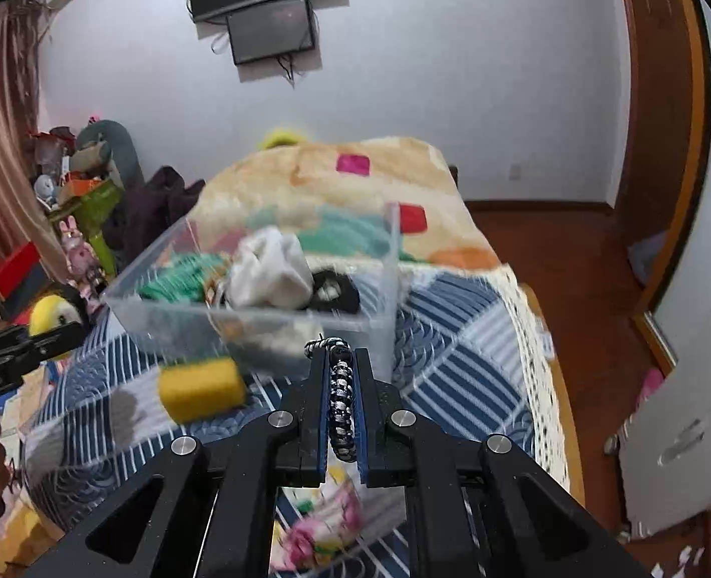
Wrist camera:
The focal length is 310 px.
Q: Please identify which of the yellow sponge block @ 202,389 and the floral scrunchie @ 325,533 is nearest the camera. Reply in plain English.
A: The floral scrunchie is in front.
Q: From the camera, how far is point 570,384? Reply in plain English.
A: Estimated at 83.3 cm.
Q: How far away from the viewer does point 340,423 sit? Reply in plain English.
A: That's 9.3 cm.
